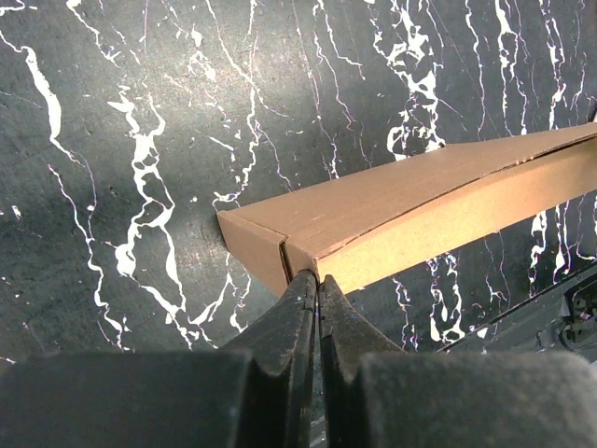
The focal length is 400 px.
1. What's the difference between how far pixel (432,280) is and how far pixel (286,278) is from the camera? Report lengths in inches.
Compared with pixel (286,278), pixel (432,280) is farther from the lens by 7.2 in.
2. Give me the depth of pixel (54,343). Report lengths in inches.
The distance from the camera to pixel (54,343) is 10.1 in.
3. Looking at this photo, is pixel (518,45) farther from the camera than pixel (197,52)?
yes
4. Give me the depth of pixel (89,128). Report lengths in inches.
The picture puts pixel (89,128) at a depth of 9.6 in.
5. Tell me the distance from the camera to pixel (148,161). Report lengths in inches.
The range from the camera to pixel (148,161) is 10.2 in.
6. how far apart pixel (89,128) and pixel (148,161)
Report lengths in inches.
A string stretched from pixel (89,128) to pixel (148,161) would measure 1.5 in.
